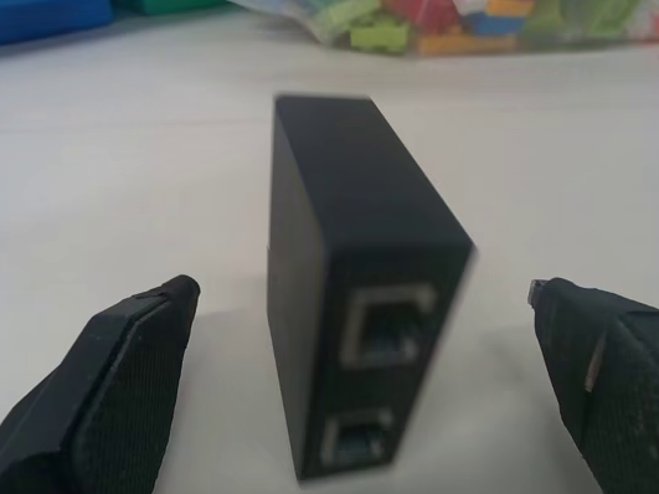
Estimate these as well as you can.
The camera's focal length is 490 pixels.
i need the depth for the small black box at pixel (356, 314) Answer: I'd say 66 mm.
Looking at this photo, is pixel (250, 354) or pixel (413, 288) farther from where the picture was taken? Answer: That would be pixel (250, 354).
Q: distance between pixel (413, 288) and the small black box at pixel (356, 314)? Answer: My estimate is 8 mm.
